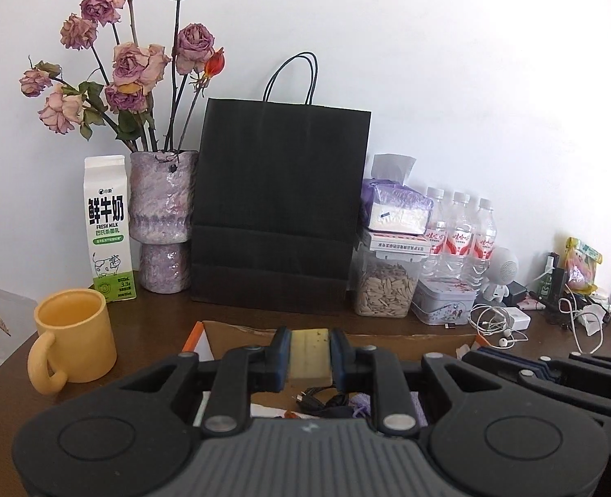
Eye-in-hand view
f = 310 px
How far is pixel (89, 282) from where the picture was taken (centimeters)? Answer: The camera is 58.8cm from pixel (89, 282).
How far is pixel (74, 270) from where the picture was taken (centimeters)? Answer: The camera is 58.1cm from pixel (74, 270).
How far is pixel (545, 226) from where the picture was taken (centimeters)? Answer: The camera is 59.1cm from pixel (545, 226).
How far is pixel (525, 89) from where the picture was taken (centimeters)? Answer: The camera is 49.8cm from pixel (525, 89).
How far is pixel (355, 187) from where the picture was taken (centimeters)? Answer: The camera is 44.0cm from pixel (355, 187).
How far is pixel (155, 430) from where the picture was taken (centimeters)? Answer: The camera is 5.1cm from pixel (155, 430).
